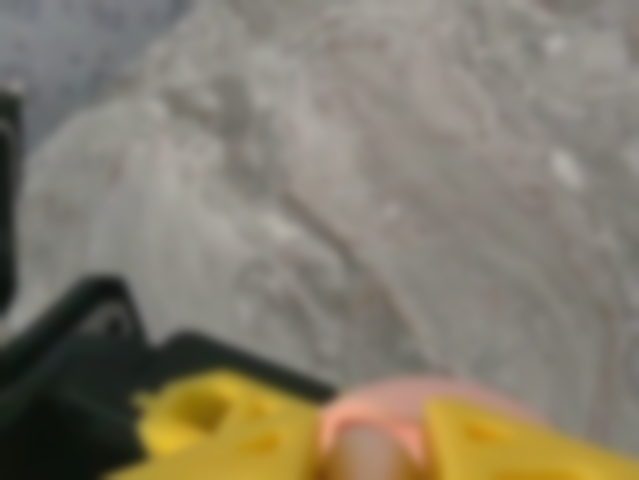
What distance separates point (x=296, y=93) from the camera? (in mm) approx. 539mm
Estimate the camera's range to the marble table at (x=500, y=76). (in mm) approx. 461mm
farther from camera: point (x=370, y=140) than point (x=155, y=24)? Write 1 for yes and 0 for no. 0
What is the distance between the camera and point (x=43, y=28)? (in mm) approx. 644mm
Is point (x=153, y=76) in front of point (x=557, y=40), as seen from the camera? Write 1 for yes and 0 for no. 0
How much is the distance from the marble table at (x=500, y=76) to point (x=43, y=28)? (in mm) approx. 442mm
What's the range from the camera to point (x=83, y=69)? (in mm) approx. 688mm
